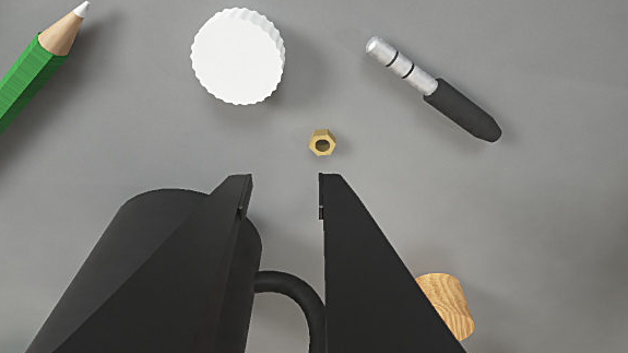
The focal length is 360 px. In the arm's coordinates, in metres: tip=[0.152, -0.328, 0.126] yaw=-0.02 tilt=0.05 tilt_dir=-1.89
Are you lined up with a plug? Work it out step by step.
Plug: pixel (437, 92)
Spot straight below the gripper: (294, 108)
Error right in the picture ≈ 0.052 m
Error up in the picture ≈ 0.011 m
Picture right, in the arm's axes = (cos(yaw), sin(yaw)) = (cos(-0.02), sin(-0.02)) = (1.000, -0.020)
Picture up, in the arm's axes = (-sin(yaw), cos(yaw)) = (0.020, 1.000)
Move = error right × picture right + error up × picture up = 0.052 × (1.000, -0.020) + 0.011 × (0.020, 1.000) = (0.052, 0.010) m
Goal = tip + move = (0.152, -0.328) + (0.052, 0.010) = (0.204, -0.318) m
Distance to move = √(0.052² + 0.010²) = 0.053 m
Lined up (within 0.02 m)? 0.053 ≥ 0.02, so no
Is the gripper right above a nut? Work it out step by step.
Nut: pixel (324, 148)
Spot straight below the gripper: (294, 108)
Error right in the picture ≈ 0.011 m
Error up in the picture ≈ -0.017 m
Picture right, in the arm's axes = (cos(yaw), sin(yaw)) = (cos(-0.02), sin(-0.02)) = (1.000, -0.020)
Picture up, in the arm's axes = (-sin(yaw), cos(yaw)) = (0.020, 1.000)
Move = error right × picture right + error up × picture up = 0.011 × (1.000, -0.020) + (-0.017) × (0.020, 1.000) = (0.011, -0.017) m
Goal = tip + move = (0.152, -0.328) + (0.011, -0.017) = (0.163, -0.345) m
Distance to move = √(0.011² + (-0.017)²) = 0.02025 m
Lined up (within 0.02 m)? 0.02025 ≥ 0.02, so no
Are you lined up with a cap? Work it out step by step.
Cap: pixel (238, 56)
Spot straight below the gripper: (294, 108)
Error right in the picture ≈ -0.017 m
Error up in the picture ≈ 0.026 m
Picture right, in the arm's axes = (cos(yaw), sin(yaw)) = (cos(-0.02), sin(-0.02)) = (1.000, -0.020)
Picture up, in the arm's axes = (-sin(yaw), cos(yaw)) = (0.020, 1.000)
Move = error right × picture right + error up × picture up = -0.017 × (1.000, -0.020) + 0.026 × (0.020, 1.000) = (-0.016, 0.026) m
Goal = tip + move = (0.152, -0.328) + (-0.016, 0.026) = (0.136, -0.302) m
Distance to move = √((-0.016)² + 0.026²) = 0.031 m
Lined up (within 0.02 m)? 0.031 ≥ 0.02, so no
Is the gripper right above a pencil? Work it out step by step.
Pencil: pixel (23, 81)
Spot straight below the gripper: (294, 108)
Error right in the picture ≈ -0.094 m
Error up in the picture ≈ 0.016 m
Picture right, in the arm's axes = (cos(yaw), sin(yaw)) = (cos(-0.02), sin(-0.02)) = (1.000, -0.020)
Picture up, in the arm's axes = (-sin(yaw), cos(yaw)) = (0.020, 1.000)
Move = error right × picture right + error up × picture up = -0.094 × (1.000, -0.020) + 0.016 × (0.020, 1.000) = (-0.094, 0.018) m
Goal = tip + move = (0.152, -0.328) + (-0.094, 0.018) = (0.058, -0.310) m
Distance to move = √((-0.094)² + 0.018²) = 0.096 m
Lined up (within 0.02 m)? 0.096 ≥ 0.02, so no
